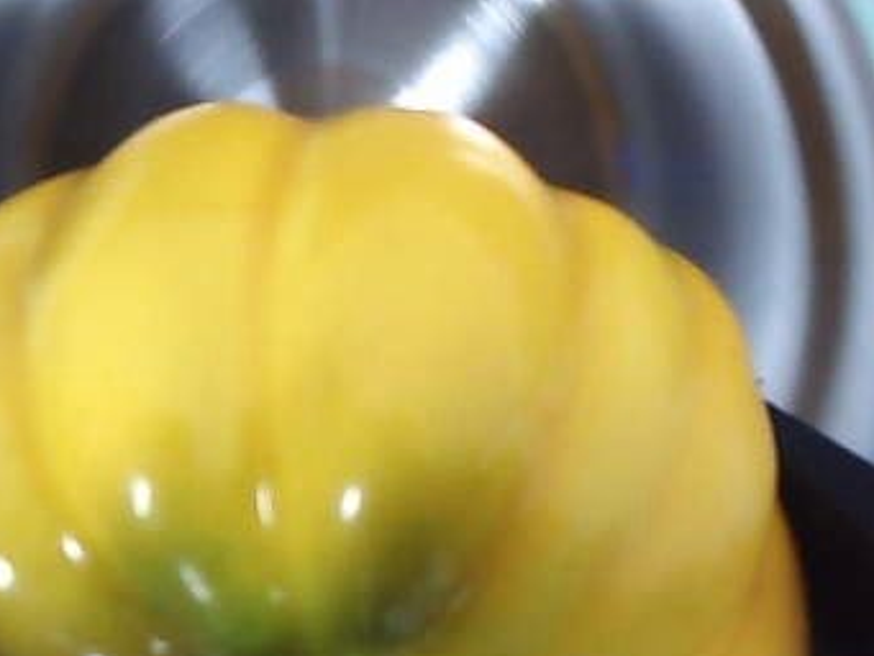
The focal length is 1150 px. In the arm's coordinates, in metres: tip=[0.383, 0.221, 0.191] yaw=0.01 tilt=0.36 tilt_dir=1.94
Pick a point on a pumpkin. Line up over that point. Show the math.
Pumpkin: pixel (326, 444)
Going straight down, the gripper lands at: (332, 435)
Error right in the picture ≈ 0.005 m
Error up in the picture ≈ 0.012 m
Picture right, in the arm's axes = (cos(yaw), sin(yaw)) = (cos(0.01), sin(0.01)) = (1.000, 0.010)
Picture up, in the arm's axes = (-sin(yaw), cos(yaw)) = (-0.010, 1.000)
Move = error right × picture right + error up × picture up = 0.005 × (1.000, 0.010) + 0.012 × (-0.010, 1.000) = (0.005, 0.012) m
New position = tip + move = (0.383, 0.221) + (0.005, 0.012) = (0.388, 0.233) m
Length of the move = √(0.005² + 0.012²) = 0.013 m
Lined up to begin with (within 0.02 m)? 0.013 < 0.02, so yes
